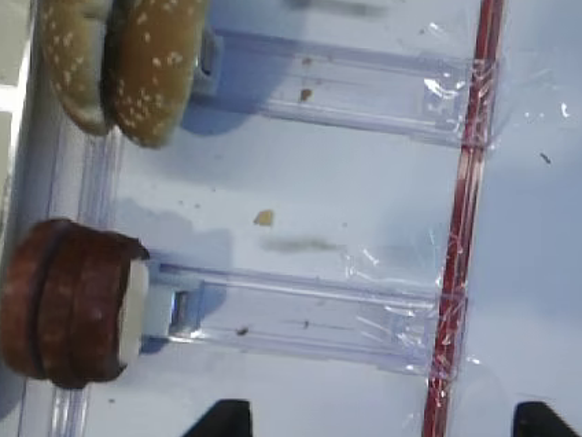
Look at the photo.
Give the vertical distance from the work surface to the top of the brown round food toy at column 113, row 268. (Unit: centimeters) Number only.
5.9
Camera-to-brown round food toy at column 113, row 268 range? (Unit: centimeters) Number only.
25.1
